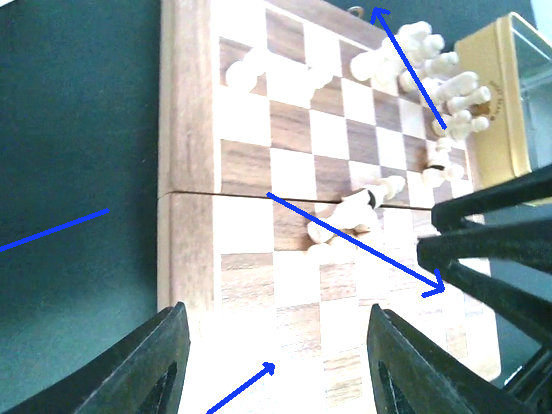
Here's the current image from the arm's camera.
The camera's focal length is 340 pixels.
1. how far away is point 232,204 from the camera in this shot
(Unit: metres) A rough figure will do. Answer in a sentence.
Point 232,204 sits about 0.17 meters away.
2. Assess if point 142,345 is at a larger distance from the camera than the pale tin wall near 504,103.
No.
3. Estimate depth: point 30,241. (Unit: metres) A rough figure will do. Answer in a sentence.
It's about 0.14 meters away.
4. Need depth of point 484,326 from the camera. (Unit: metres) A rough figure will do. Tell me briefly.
Close to 0.29 meters.
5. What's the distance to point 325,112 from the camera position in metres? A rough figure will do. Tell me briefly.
Maybe 0.22 meters.
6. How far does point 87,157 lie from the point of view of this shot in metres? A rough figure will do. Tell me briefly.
About 0.16 meters from the camera.
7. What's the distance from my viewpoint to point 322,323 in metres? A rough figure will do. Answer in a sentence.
It's roughly 0.19 meters from the lens.
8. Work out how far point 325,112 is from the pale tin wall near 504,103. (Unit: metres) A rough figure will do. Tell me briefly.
Roughly 0.23 meters.
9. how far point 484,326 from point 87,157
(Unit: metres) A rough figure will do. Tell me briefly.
Estimated: 0.33 meters.
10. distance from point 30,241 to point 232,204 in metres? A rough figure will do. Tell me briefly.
roughly 0.09 meters
